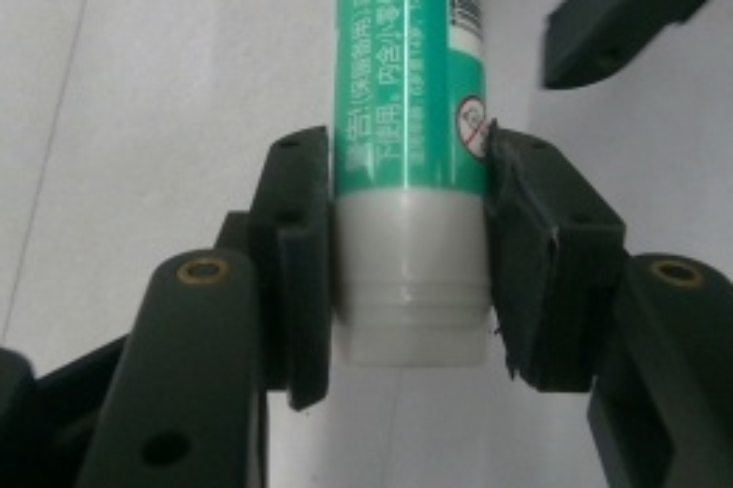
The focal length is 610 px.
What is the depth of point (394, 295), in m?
0.080
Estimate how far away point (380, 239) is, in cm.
8.0
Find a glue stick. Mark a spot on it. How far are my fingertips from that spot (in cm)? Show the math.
Where the fingertips would meet: pixel (391, 212), depth ≈ 10.8 cm
Glue stick: pixel (411, 122), depth ≈ 8.1 cm
Forward = object depth - fingertip depth = 8.1 - 10.8 = -2.7 cm
Right of the fingertips ≈ 0.1 cm
Down from the fingertips ≈ -1.1 cm
Total distance = sqrt(forward^2 + right^2 + down^2) = sqrt((-2.7)^2 + 0.1^2 + (-1.1)^2) = 2.9 cm
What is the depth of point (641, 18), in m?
0.092
